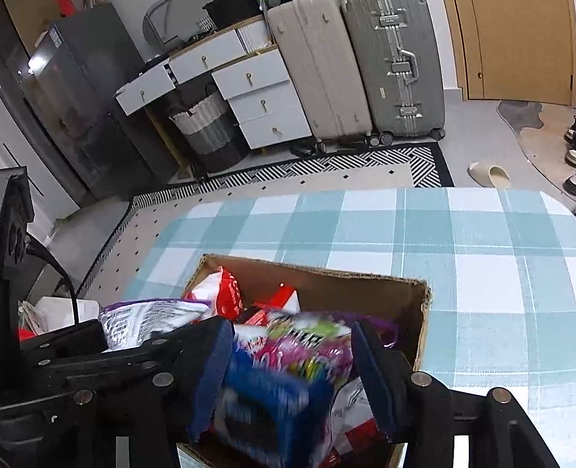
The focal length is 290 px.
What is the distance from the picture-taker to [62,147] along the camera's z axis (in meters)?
1.969

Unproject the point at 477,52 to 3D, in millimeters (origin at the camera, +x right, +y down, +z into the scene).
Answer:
(1289, -1283, 1351)

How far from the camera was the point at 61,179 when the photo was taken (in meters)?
2.350

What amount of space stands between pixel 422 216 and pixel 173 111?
1.785 meters

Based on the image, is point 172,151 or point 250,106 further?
point 172,151

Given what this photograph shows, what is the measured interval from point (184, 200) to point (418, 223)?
1.638 m

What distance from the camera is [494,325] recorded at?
0.233m

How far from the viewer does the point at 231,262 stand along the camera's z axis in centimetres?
25.3

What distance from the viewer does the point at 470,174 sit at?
1116 millimetres

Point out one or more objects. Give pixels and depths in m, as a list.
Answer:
- box (420, 305): 0.178 m
- blue snack carton (273, 403): 0.133 m

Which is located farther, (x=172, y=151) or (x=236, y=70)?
(x=172, y=151)

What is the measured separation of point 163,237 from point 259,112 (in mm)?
1201

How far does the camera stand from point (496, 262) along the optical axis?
0.914 ft

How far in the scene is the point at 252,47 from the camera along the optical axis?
1225 millimetres

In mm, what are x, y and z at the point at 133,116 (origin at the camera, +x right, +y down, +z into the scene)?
(-1122, -876, 1755)

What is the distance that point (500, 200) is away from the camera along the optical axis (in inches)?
13.28

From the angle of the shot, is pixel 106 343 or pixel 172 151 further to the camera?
pixel 172 151

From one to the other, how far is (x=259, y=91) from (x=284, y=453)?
62.12 inches
